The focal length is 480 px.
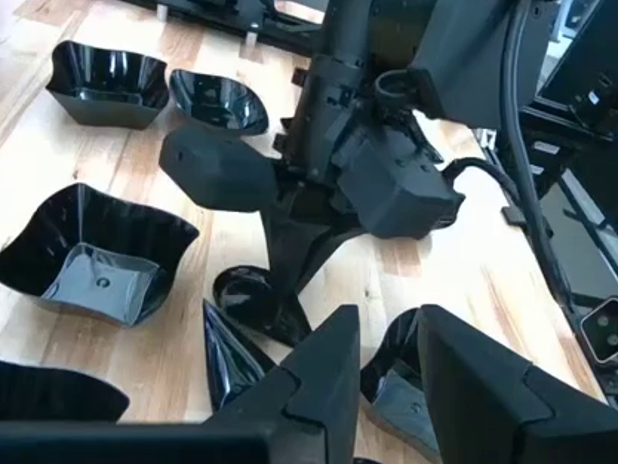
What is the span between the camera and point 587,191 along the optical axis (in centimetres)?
236.2

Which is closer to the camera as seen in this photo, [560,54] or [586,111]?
[586,111]

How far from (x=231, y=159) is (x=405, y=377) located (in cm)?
17.7

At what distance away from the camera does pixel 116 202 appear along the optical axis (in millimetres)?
314

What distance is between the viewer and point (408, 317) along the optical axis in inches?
12.37

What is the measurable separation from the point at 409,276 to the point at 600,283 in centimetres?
193.3

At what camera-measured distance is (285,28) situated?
635 millimetres

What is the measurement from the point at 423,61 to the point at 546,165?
657 millimetres

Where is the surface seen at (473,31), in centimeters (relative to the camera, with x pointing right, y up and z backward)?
(6.7, 8.1, -19.2)

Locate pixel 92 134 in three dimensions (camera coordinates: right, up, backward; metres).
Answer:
(-0.176, 0.080, -0.409)

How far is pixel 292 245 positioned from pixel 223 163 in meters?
0.073

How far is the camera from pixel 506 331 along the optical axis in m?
0.382

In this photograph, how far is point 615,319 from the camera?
367 millimetres

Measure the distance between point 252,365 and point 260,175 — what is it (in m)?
0.113

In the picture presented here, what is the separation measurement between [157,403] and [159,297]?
68 millimetres

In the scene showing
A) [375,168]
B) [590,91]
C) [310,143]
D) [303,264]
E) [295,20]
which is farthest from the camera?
[590,91]

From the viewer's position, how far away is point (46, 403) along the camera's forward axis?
22.9 centimetres

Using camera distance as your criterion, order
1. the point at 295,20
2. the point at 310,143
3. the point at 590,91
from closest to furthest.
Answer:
the point at 310,143 < the point at 295,20 < the point at 590,91

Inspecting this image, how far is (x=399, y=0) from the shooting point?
19.1 centimetres

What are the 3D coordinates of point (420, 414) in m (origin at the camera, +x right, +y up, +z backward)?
(0.069, -0.114, -0.290)

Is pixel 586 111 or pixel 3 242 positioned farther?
pixel 586 111

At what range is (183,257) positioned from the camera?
34.2 centimetres

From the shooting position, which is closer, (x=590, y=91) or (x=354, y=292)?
(x=354, y=292)
